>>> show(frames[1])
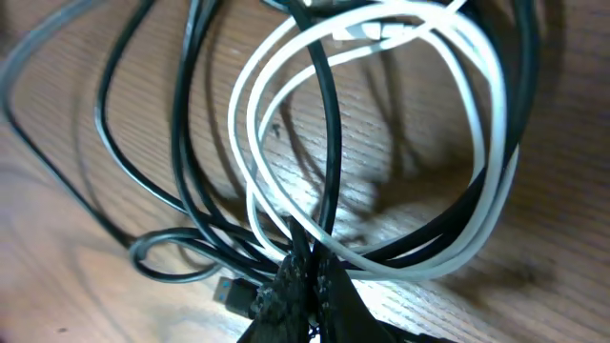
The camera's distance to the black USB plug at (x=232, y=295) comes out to 15.9 centimetres.
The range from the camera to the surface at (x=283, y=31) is 12.3 centimetres.
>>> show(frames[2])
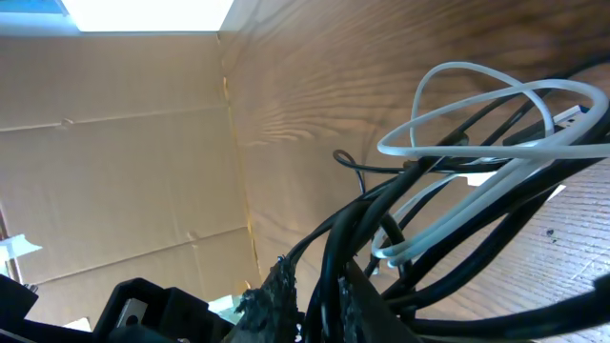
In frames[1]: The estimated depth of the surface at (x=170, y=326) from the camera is 18.6 centimetres.
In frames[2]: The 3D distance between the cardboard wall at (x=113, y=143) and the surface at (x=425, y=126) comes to 81.3 centimetres.
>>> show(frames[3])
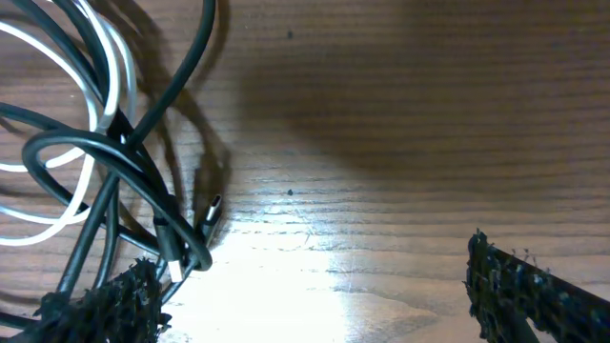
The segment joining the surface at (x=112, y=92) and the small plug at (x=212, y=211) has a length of 5.8 centimetres.
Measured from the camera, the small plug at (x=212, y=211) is 13.1 centimetres away.
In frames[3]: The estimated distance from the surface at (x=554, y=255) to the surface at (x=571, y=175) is 3.7 centimetres.
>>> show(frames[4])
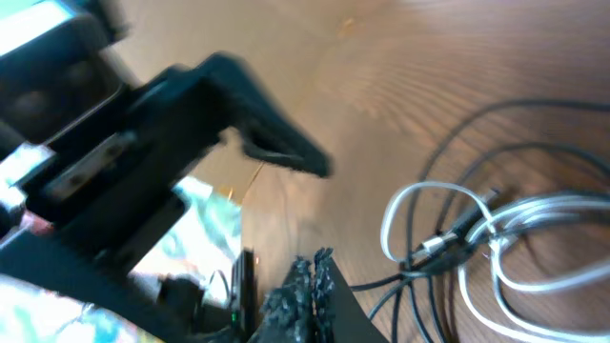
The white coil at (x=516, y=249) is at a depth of 20.5 centimetres.
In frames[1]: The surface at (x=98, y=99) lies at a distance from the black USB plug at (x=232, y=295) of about 13.5 centimetres.
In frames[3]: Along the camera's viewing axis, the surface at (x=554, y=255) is 13.7 centimetres out.
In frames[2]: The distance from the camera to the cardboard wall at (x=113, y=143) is 81.8 centimetres.
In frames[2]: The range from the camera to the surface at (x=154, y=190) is 86.5 centimetres.
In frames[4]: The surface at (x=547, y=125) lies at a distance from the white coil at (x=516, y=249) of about 9.5 centimetres.
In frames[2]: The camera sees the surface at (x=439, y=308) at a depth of 31.7 centimetres.
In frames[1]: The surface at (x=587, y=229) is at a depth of 9.6 centimetres.
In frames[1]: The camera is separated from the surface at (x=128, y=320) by 20.2 centimetres.
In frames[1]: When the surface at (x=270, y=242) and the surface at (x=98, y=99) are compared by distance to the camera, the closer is the surface at (x=270, y=242).
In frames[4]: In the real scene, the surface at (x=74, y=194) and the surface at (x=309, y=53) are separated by 85.9 centimetres, point to point.
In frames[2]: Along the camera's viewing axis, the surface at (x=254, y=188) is 85.9 centimetres out.
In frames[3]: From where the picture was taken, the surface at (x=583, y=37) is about 11.8 centimetres away.
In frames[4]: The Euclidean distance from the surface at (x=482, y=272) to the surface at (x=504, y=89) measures 16.5 centimetres.
